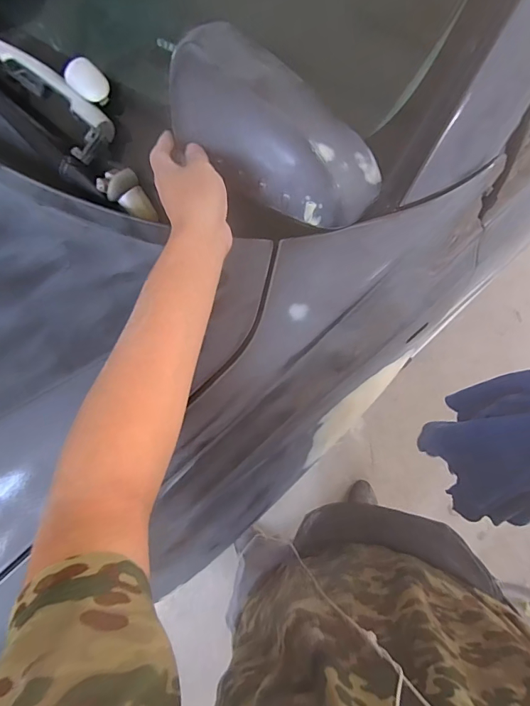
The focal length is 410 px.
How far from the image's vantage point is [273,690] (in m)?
0.257

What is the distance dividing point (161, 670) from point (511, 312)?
5.434 ft

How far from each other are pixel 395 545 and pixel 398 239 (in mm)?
393

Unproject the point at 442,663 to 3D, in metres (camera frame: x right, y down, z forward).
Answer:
(0.110, 0.192, 0.251)

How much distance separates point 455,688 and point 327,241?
36.2 centimetres

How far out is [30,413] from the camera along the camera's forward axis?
420 millimetres

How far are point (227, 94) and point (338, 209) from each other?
0.152 m

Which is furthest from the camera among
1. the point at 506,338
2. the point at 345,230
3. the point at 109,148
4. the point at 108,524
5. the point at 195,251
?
the point at 506,338

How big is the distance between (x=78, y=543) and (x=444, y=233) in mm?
473

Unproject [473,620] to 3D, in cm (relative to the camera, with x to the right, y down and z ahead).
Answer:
(16.8, 21.6, 32.8)

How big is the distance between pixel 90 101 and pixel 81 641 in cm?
51.7

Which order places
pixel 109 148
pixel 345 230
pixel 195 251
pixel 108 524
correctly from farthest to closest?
1. pixel 109 148
2. pixel 345 230
3. pixel 195 251
4. pixel 108 524

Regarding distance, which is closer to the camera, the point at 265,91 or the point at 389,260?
the point at 265,91

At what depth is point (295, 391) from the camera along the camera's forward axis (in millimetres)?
475

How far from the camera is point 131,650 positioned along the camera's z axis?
0.208m

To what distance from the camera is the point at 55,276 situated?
0.447 meters

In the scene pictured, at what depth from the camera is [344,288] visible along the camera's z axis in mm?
427

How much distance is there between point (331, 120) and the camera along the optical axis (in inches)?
15.82

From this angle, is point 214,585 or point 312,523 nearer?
point 312,523

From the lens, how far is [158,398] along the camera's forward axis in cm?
32.4

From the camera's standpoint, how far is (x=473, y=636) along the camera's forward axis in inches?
11.94

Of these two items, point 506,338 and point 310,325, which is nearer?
point 310,325

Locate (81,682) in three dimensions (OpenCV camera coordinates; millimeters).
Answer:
(-86, 154, 190)
